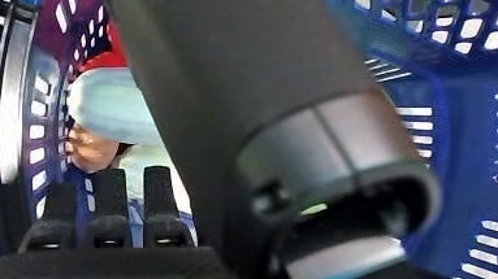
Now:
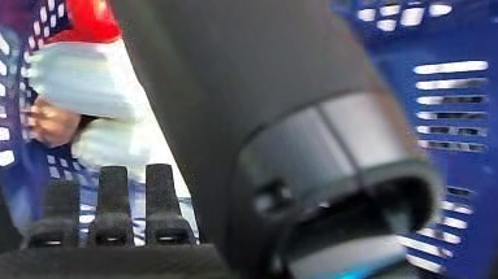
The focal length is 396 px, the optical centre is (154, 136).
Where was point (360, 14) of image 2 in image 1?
[432, 37]
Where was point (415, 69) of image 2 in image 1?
[497, 96]
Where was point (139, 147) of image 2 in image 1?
hidden
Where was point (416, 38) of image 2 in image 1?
out of view
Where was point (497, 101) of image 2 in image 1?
out of view
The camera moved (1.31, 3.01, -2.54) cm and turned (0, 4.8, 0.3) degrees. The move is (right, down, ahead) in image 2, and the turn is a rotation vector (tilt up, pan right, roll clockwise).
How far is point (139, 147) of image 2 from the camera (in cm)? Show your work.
In image 1: hidden, so can't triangulate
Estimated depth ~ 39.6 cm
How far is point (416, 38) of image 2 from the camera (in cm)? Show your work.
In image 1: out of view, so can't triangulate
Estimated depth ~ 38.9 cm
